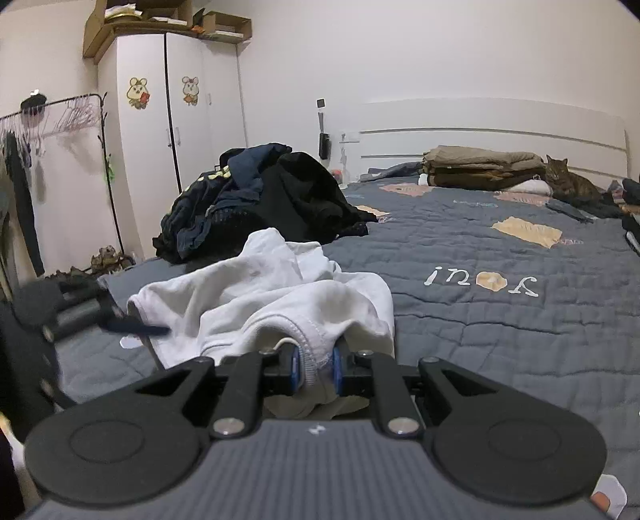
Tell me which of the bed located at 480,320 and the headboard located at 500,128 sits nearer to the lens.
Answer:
the bed
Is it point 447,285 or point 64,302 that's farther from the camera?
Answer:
point 447,285
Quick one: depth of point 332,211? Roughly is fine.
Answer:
0.7 metres
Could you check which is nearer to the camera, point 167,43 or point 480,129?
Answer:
point 480,129
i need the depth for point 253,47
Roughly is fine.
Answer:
2.0 metres
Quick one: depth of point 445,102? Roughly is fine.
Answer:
1.4 metres
